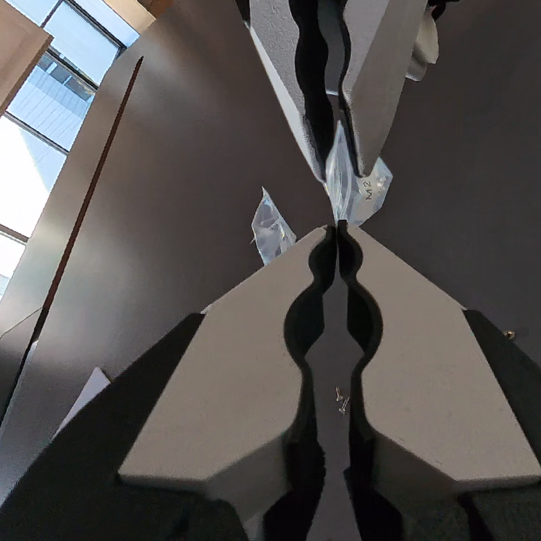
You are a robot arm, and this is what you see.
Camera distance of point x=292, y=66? 15.3 centimetres
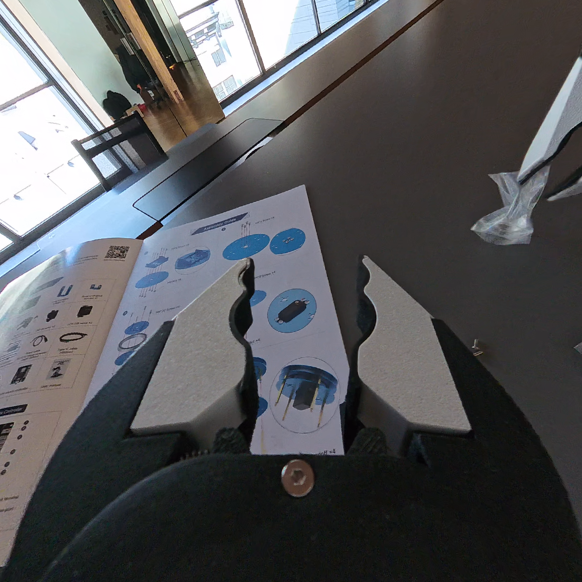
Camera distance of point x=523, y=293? 16.7 centimetres
